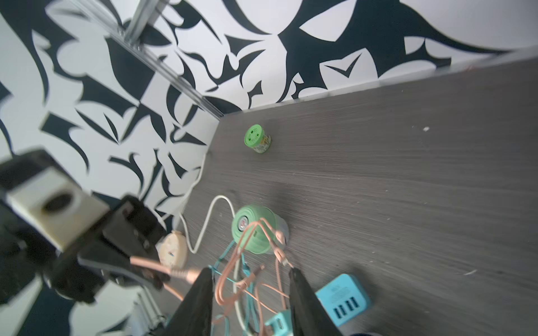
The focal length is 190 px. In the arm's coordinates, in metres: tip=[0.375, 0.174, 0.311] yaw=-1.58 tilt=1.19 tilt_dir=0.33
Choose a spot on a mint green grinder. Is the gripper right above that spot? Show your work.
Mint green grinder: at (259, 232)
Going straight down, the gripper lands at: (385, 298)
Offset right in the picture ≈ -0.154 m
Offset up in the picture ≈ 0.095 m
Picture right, in the arm's axes = (cos(yaw), sin(yaw)) = (cos(-1.58), sin(-1.58)) = (-0.009, -1.000)
Picture up, in the arm's axes = (-sin(yaw), cos(yaw)) = (1.000, -0.009)
Move = offset right × picture right + offset up × picture up = -0.154 × (-0.009, -1.000) + 0.095 × (1.000, -0.009) = (0.096, 0.153) m
Goal = tip + move = (0.375, 0.174) + (0.096, 0.153) = (0.471, 0.327) m
Distance to move = √(0.096² + 0.153²) = 0.181 m
Lined up (within 0.02 m)? 0.181 ≥ 0.02, so no
